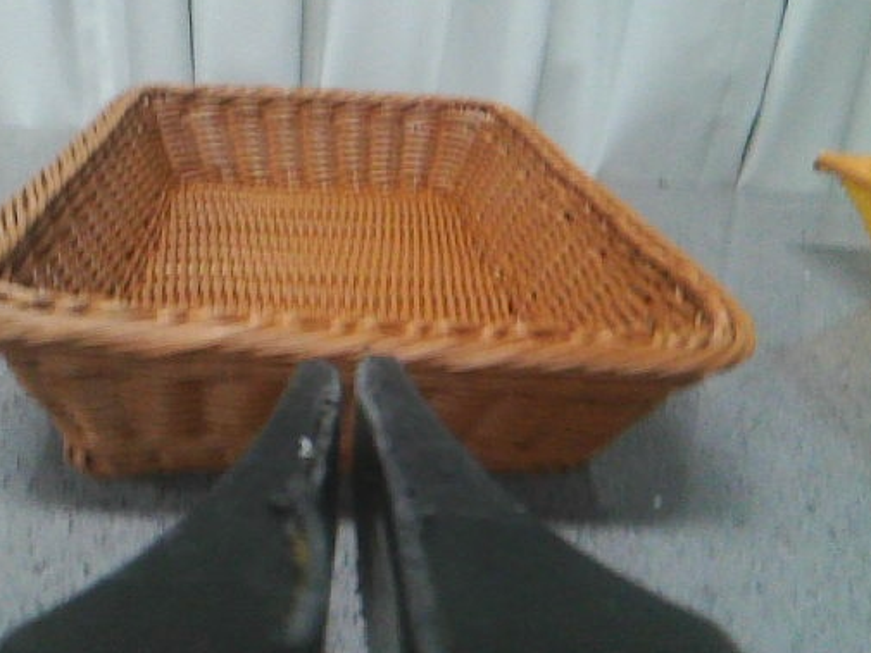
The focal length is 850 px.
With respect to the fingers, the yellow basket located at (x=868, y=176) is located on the right.
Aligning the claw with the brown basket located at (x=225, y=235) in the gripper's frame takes 59 mm to the left and 92 mm down.
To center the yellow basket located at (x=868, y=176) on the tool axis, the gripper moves 284 mm to the right and 68 mm down.
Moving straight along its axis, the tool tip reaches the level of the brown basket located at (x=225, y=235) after 317 mm.
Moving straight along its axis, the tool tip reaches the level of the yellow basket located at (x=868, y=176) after 336 mm.
